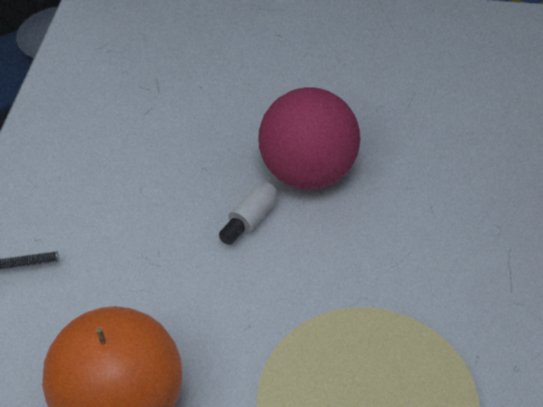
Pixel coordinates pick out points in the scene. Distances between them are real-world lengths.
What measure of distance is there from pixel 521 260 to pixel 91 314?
0.748 ft

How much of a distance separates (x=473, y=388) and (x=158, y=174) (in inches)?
8.47

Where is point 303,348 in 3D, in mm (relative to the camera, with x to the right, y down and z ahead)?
(16, 71, 426)

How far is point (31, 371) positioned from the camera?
424mm

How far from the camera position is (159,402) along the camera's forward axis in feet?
1.219

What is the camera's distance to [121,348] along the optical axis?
367 mm

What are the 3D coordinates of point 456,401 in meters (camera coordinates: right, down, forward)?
(0.086, 0.093, 0.407)

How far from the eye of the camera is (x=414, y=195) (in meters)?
0.494

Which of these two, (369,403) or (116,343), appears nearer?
(116,343)

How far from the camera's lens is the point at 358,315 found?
43.8 cm

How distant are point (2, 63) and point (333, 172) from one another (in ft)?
4.291

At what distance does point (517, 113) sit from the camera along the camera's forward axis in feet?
1.758

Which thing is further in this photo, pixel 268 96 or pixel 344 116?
pixel 268 96

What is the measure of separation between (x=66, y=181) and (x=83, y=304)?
3.48 inches

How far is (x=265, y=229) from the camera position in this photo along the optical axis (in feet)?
1.573

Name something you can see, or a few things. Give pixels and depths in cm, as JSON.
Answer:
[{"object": "ball", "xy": [309, 138], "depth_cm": 45.6}]

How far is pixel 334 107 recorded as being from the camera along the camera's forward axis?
0.464m

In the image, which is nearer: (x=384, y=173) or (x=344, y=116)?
(x=344, y=116)
